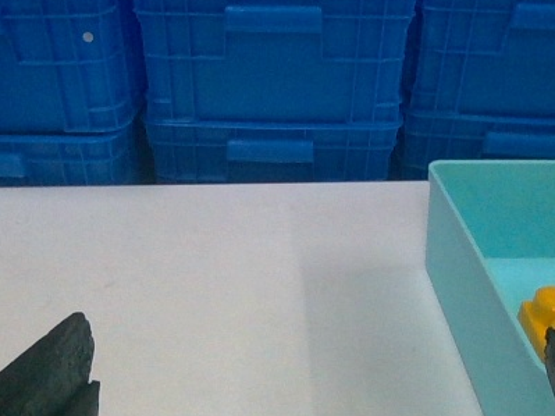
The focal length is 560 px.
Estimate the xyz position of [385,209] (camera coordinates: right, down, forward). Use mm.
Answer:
(115, 1, 599)

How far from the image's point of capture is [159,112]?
26.04 inches

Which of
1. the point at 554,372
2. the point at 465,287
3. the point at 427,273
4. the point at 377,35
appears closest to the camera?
the point at 554,372

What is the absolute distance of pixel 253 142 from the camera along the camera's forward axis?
668 millimetres

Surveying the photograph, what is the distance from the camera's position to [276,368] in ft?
1.353

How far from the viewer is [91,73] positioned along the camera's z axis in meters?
0.590

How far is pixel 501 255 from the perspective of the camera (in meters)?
0.515

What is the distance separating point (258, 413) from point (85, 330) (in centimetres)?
30.4

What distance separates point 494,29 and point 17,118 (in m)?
0.545

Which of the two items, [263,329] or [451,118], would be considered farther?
[451,118]

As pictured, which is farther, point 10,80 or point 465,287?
point 10,80

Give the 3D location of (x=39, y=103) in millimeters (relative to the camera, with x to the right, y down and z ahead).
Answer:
(-257, -113, 606)

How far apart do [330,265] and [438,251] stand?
10.4 centimetres

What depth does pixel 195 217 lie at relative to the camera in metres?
0.586

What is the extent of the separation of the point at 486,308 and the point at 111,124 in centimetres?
44.2

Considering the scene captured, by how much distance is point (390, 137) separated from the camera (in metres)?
0.675

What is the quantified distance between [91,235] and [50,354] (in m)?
0.496

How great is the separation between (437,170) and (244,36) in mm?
268

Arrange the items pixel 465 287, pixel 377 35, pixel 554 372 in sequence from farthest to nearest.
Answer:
1. pixel 377 35
2. pixel 465 287
3. pixel 554 372

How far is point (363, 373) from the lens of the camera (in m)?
0.408

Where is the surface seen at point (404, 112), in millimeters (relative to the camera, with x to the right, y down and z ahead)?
(159, -121, 705)

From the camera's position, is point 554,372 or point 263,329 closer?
point 554,372

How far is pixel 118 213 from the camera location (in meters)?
0.591
